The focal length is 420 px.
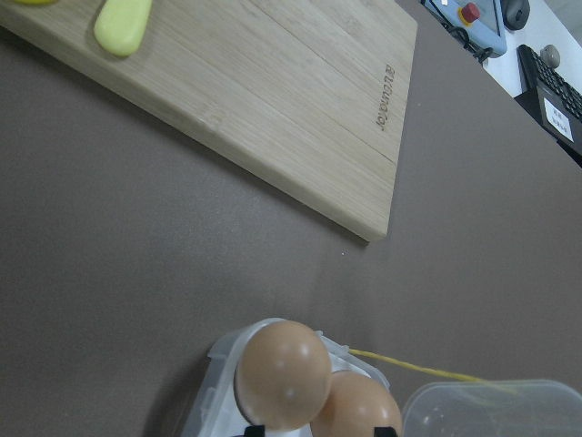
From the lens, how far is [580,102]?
2.994 feet

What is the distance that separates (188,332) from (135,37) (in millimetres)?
155

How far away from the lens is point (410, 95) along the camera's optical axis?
1.299 feet

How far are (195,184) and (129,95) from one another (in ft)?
0.191

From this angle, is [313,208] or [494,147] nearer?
[313,208]

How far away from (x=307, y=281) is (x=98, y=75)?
0.544 feet

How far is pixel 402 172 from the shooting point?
1.166ft

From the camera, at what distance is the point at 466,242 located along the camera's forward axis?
0.380 m

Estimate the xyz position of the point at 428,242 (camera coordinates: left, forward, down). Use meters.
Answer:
(-0.113, 0.349, 0.018)

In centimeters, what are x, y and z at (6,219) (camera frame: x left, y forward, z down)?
(12.5, 18.5, 0.0)

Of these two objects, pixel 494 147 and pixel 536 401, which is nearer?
pixel 536 401

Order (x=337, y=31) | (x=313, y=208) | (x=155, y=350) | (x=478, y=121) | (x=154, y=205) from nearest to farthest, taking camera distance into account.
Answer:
(x=155, y=350) → (x=154, y=205) → (x=313, y=208) → (x=337, y=31) → (x=478, y=121)

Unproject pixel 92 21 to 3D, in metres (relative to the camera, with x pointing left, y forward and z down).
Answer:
(0.101, 0.215, -0.102)

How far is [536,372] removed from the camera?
15.12 inches

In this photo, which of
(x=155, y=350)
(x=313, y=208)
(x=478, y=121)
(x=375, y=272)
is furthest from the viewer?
(x=478, y=121)

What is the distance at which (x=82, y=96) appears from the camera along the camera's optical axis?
21.9 cm

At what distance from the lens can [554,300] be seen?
440mm

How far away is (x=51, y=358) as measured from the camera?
18.0cm

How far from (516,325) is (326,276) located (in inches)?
8.77

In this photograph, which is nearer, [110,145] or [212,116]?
[110,145]

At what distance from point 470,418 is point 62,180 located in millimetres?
231

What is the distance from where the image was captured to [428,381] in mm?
303

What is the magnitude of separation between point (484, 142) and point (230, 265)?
0.337m
